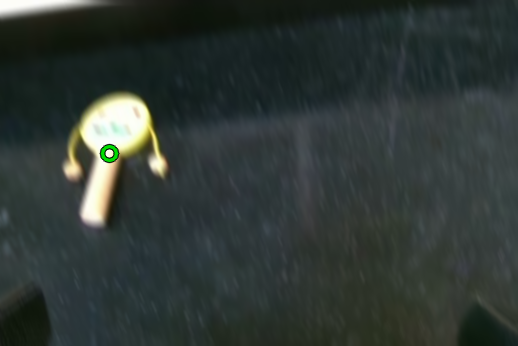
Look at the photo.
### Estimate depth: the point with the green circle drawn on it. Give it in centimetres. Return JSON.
{"result_cm": 30.0}

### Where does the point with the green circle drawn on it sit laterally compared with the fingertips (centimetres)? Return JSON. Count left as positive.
{"left_cm": 10.4}

